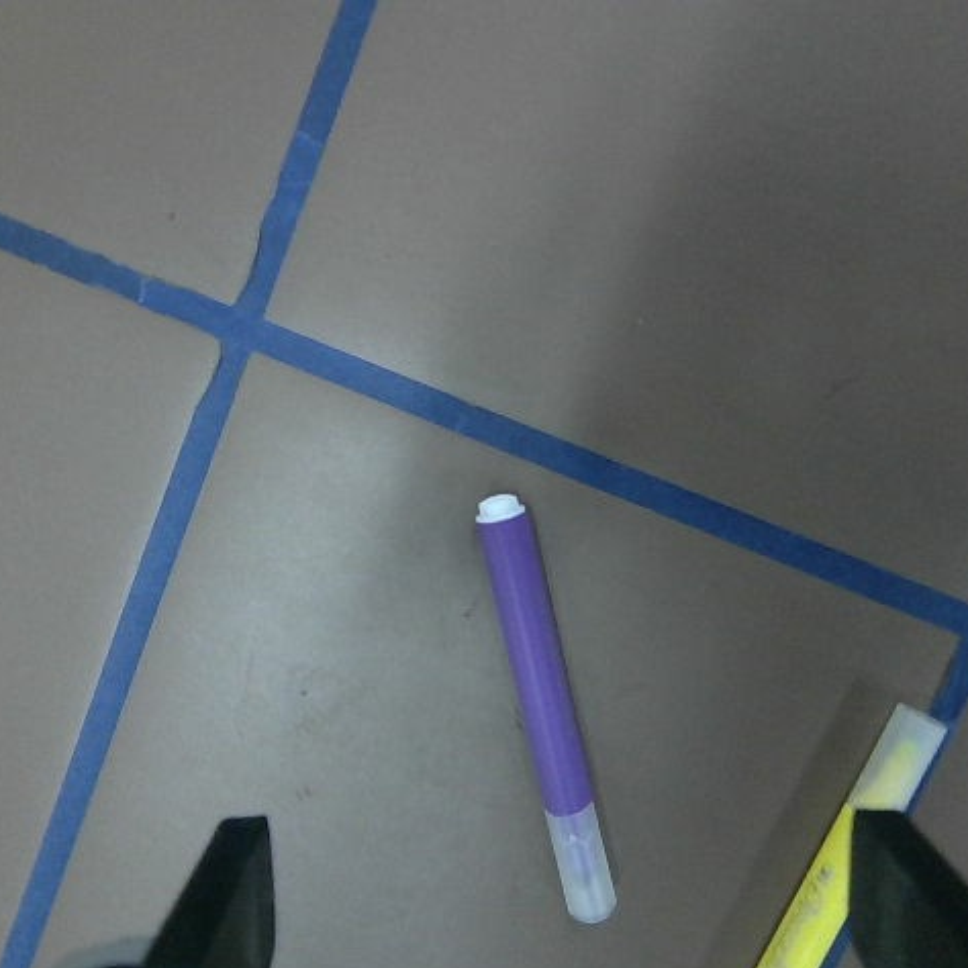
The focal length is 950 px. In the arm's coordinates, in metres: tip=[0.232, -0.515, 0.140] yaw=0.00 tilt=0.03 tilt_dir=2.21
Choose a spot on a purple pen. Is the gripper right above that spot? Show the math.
Purple pen: pixel (542, 701)
Spot straight below the gripper: (535, 658)
Offset right in the image ≈ 0.002 m
Offset up in the image ≈ -0.013 m
Image right, in the arm's axes = (cos(yaw), sin(yaw)) = (cos(0.00), sin(0.00)) = (1.000, 0.000)
Image up, in the arm's axes = (-sin(yaw), cos(yaw)) = (0.000, 1.000)
Move = offset right · image right + offset up · image up = 0.002 · (1.000, 0.000) + (-0.013) · (0.000, 1.000) = (0.002, -0.013) m
Goal = tip + move = (0.232, -0.515) + (0.002, -0.013) = (0.234, -0.528) m
Length of the move = √(0.002² + (-0.013)²) = 0.013 m
Lined up (within 0.02 m)? 0.013 < 0.02, so yes
